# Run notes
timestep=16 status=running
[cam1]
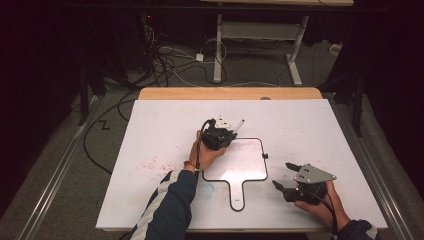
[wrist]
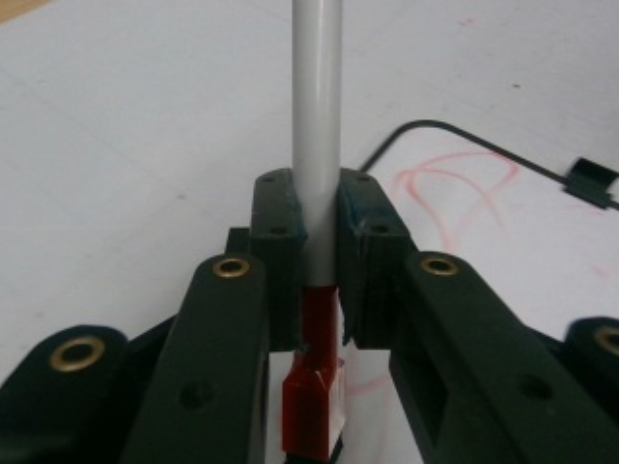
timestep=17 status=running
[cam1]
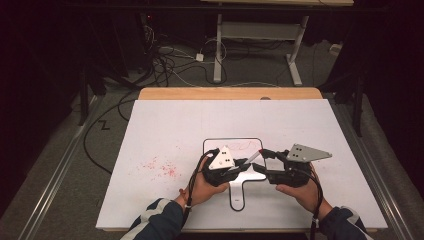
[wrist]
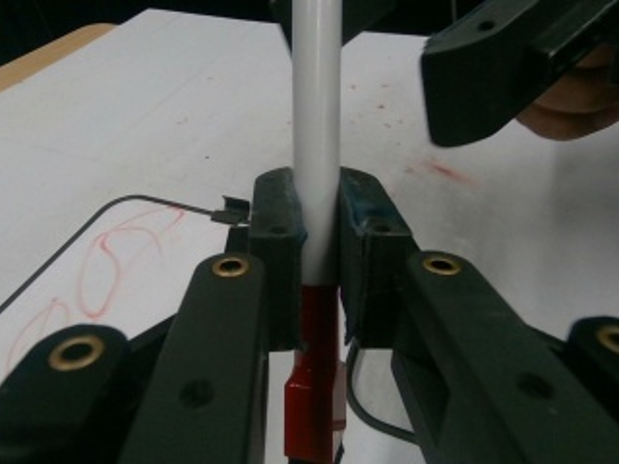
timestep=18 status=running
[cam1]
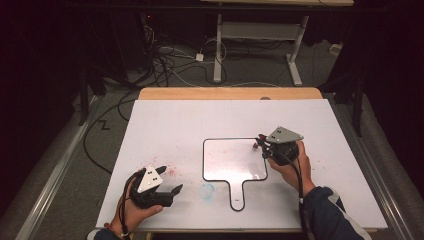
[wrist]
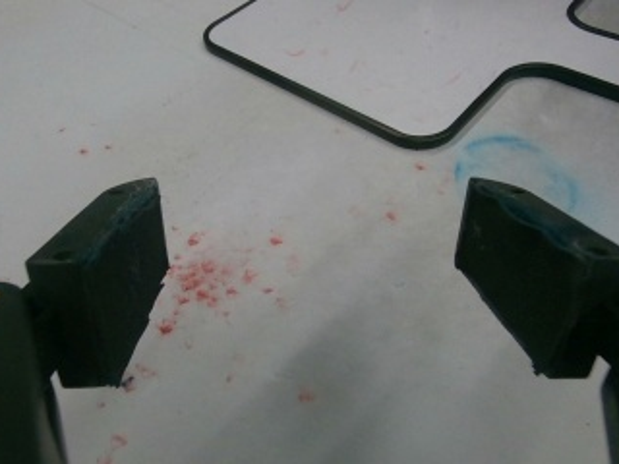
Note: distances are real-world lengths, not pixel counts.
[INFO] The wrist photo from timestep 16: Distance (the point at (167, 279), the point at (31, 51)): 15.0 cm
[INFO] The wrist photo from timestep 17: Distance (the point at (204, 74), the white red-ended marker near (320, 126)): 32.6 cm
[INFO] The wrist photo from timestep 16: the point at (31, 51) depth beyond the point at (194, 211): 4.6 cm
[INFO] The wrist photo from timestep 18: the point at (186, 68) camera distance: 23.1 cm
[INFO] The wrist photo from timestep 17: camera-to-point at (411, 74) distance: 36.5 cm
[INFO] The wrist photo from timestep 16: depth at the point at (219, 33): 21.4 cm
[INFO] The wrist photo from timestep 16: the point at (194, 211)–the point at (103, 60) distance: 10.4 cm
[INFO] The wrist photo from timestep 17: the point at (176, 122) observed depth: 31.4 cm
